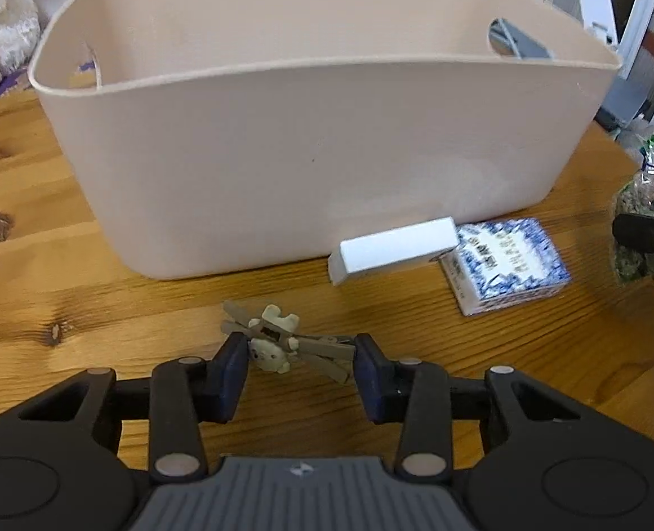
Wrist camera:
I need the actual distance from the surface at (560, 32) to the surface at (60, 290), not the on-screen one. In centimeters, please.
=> Best guess: 34.2 cm.
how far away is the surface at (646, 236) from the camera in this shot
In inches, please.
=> 6.5 in, roughly.
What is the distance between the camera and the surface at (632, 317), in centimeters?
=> I'd say 21.1 cm.
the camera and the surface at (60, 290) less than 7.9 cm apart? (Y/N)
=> N
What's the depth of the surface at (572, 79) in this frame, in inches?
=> It's about 6.0 in away.
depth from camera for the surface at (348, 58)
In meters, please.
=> The depth is 0.118 m.
